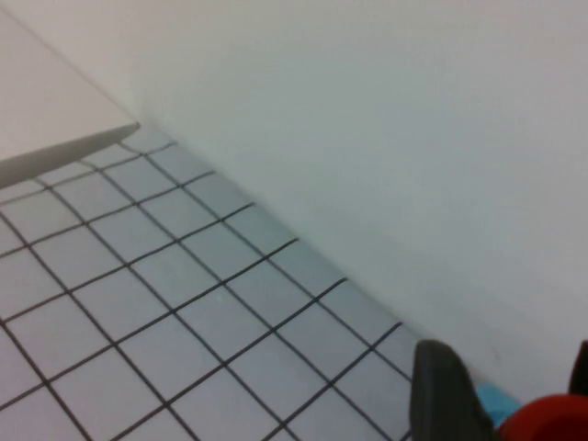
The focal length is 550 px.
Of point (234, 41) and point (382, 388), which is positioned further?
point (234, 41)

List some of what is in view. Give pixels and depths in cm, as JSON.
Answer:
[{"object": "pale flat board", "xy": [46, 120], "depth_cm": 47.8}]

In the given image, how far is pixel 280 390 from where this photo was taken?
1.029ft

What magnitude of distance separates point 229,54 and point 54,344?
0.218 metres

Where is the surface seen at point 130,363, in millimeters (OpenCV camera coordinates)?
(-86, 75, 309)

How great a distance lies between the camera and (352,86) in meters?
0.321

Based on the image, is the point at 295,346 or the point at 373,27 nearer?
the point at 373,27

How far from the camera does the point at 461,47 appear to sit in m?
0.268

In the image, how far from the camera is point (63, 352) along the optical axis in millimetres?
307

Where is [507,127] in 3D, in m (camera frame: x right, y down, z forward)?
(0.105, -0.048, 0.266)

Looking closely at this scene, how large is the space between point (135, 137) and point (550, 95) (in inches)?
13.27

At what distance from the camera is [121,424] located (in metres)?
0.281

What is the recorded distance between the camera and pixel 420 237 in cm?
32.8

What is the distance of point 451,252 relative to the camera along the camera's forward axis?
12.44 inches

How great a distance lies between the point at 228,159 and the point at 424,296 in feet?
0.604

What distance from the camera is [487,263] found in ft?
0.992

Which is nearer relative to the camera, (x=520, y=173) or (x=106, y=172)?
(x=520, y=173)

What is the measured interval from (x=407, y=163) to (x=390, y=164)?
0.012 metres
